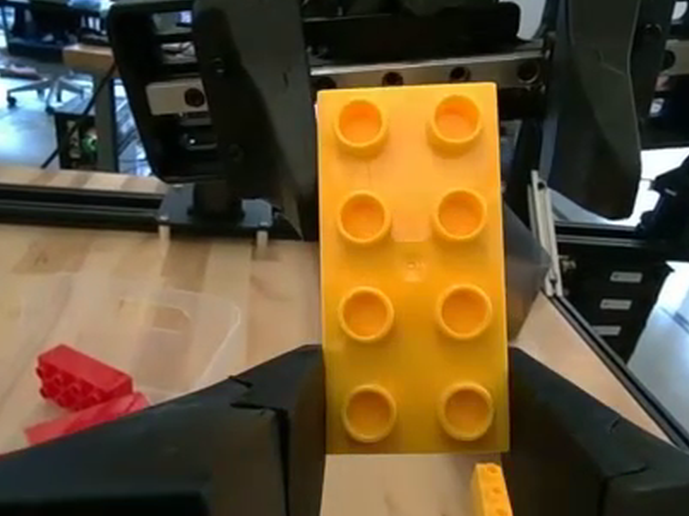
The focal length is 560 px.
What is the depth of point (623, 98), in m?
0.120
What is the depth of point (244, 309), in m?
0.509
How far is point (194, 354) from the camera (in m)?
0.442
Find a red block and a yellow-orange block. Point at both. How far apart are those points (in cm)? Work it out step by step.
Red block: pixel (84, 381), depth ≈ 34.7 cm
Yellow-orange block: pixel (408, 138), depth ≈ 10.0 cm
Difference across the image ≈ 20.0 cm
Depth difference = 34.7 - 10.0 = 24.7 cm
Distance = √(difference across the image² + depth difference²) = √(20.0² + 24.7²) = 31.8 cm
